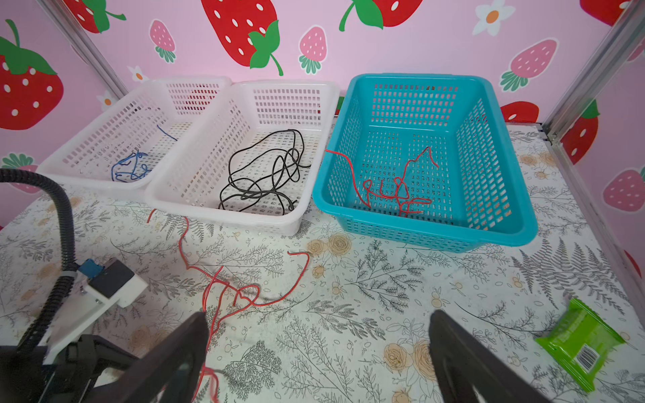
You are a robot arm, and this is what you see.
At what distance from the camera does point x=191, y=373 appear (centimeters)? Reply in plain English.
Point x=191, y=373 lies at roughly 8.4cm from the camera.

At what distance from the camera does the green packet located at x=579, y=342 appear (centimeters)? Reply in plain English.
The green packet located at x=579, y=342 lies at roughly 25.9cm from the camera.

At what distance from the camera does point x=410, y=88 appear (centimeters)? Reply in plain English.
Point x=410, y=88 lies at roughly 48.0cm from the camera.

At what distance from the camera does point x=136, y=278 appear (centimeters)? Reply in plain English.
Point x=136, y=278 lies at roughly 24.7cm from the camera.

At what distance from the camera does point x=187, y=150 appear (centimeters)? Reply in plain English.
Point x=187, y=150 lies at roughly 41.6cm from the camera.

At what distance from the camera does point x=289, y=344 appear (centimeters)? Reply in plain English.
Point x=289, y=344 lies at roughly 30.2cm from the camera.

